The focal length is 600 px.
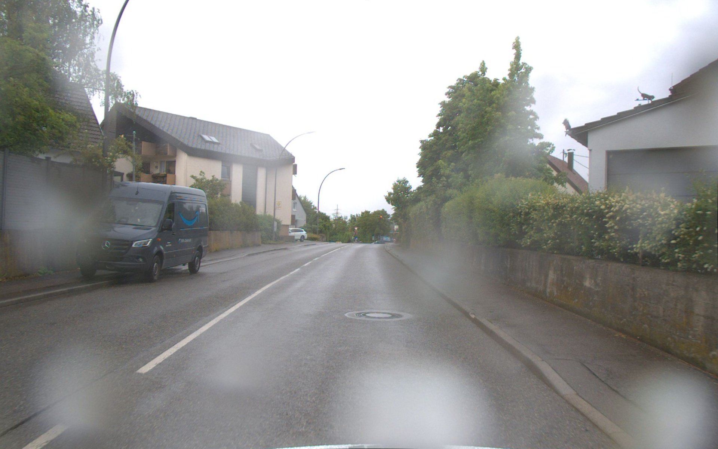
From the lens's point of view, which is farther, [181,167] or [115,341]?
[181,167]

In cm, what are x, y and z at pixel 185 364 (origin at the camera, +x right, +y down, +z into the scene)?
(-195, 149, 657)

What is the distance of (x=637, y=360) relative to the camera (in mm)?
6520

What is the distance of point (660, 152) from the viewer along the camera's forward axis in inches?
502

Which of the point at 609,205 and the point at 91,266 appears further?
the point at 91,266

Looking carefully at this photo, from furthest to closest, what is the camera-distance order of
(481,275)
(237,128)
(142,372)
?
1. (237,128)
2. (481,275)
3. (142,372)

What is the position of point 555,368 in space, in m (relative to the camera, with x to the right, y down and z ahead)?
(1.94, 1.44, 6.17)

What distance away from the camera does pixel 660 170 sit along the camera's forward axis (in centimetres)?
1272

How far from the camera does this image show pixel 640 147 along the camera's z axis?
12937mm

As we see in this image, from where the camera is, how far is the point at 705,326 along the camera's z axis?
6.38m

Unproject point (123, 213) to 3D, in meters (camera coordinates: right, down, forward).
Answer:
(-7.00, -0.19, 17.54)

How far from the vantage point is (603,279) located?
30.1 feet

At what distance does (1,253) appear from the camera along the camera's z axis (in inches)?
551

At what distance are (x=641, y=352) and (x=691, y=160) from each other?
7117 millimetres

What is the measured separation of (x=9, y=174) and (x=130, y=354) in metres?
9.68

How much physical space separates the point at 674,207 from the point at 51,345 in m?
7.89

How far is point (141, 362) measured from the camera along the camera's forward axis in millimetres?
6653

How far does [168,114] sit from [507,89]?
146 feet

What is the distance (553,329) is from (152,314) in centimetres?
653

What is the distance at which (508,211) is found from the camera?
1436 centimetres

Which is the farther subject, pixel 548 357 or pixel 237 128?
pixel 237 128

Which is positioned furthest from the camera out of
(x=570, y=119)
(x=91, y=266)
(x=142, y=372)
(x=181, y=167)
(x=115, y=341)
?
(x=181, y=167)

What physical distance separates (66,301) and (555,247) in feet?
31.7
